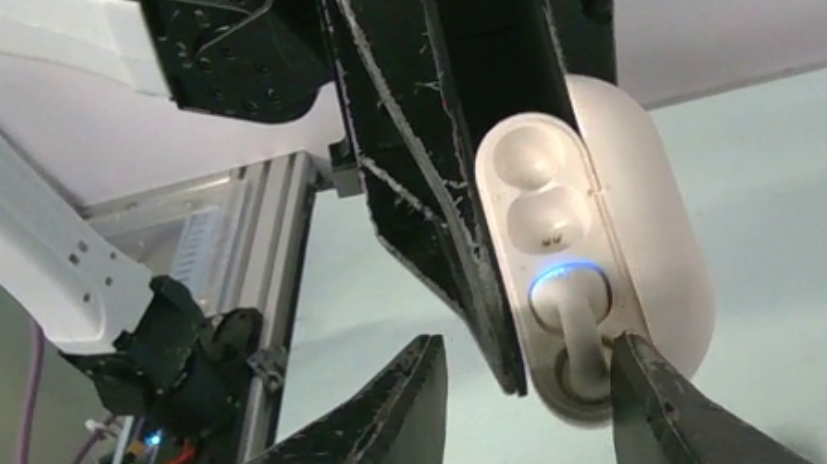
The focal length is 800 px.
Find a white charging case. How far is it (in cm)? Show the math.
Position in the image: (581, 198)
Opposite edges: (504, 277), (686, 213)
Size in pixels = sqrt((686 - 504)^2 + (277 - 213)^2) = 193 px
Physical size ≈ 3.8 cm
Depth = focal length * physical size / size in pixels = 800 * 3.8 / 193 = 15.8 cm
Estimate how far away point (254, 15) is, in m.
0.278
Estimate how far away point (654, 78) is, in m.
0.809
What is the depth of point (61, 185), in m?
0.884
